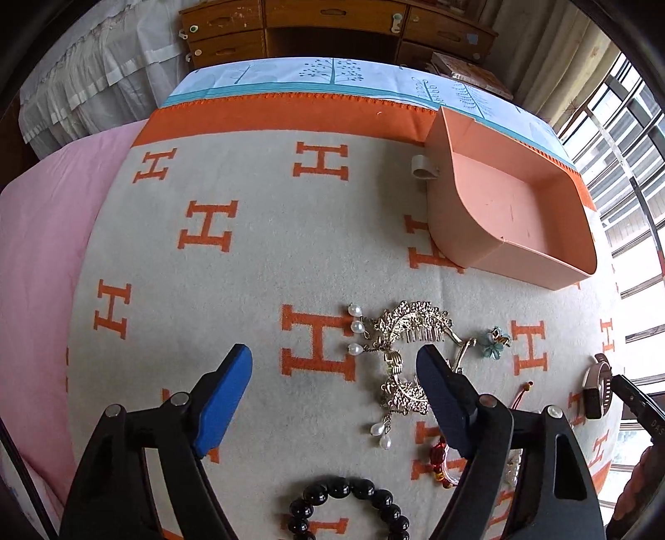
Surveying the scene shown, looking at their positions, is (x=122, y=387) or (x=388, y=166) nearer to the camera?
(x=122, y=387)

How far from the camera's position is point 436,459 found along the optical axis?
128 millimetres

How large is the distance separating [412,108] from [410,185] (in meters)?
0.13

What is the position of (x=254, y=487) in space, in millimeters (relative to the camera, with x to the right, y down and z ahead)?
(-50, 137, 123)

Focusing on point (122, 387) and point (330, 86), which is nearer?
point (122, 387)

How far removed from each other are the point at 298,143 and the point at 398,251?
0.13 meters

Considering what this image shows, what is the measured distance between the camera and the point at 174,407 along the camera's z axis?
0.216 ft

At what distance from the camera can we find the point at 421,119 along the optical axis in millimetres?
228

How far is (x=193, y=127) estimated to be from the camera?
21.2 cm

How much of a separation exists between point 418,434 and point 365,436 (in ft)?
0.12

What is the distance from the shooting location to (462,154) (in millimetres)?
211

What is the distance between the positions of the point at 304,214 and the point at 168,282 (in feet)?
0.38

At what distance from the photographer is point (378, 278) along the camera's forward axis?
0.17 metres

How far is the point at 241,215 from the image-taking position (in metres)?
0.18

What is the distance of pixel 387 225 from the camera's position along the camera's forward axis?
183 mm

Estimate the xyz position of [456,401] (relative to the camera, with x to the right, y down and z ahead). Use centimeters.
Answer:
(4.1, 3.9, 7.0)

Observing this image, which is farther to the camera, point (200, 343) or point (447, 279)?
point (447, 279)

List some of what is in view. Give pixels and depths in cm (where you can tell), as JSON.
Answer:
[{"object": "black bead bracelet", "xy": [349, 511]}, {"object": "pink open-fronted plastic bin", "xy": [511, 207], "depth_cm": 19.8}, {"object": "gold filigree hair combs", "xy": [401, 332], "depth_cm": 15.9}]
